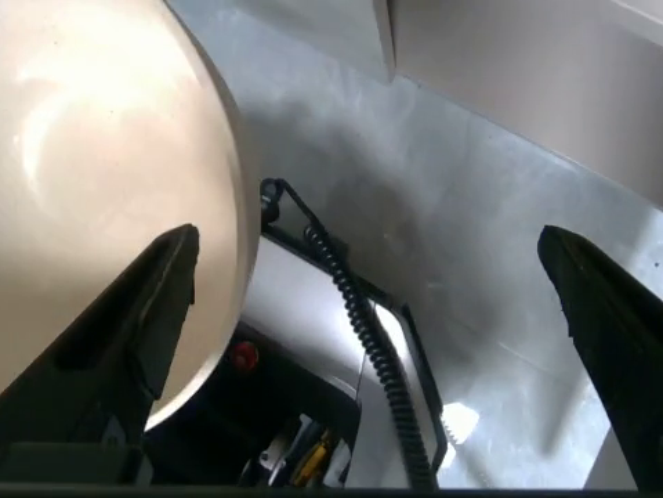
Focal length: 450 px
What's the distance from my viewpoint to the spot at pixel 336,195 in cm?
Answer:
64.3
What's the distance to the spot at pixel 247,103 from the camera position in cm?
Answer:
65.2
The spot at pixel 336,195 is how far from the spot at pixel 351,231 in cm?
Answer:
5.6
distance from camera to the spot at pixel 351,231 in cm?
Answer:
64.6
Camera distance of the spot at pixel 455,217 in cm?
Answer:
59.9
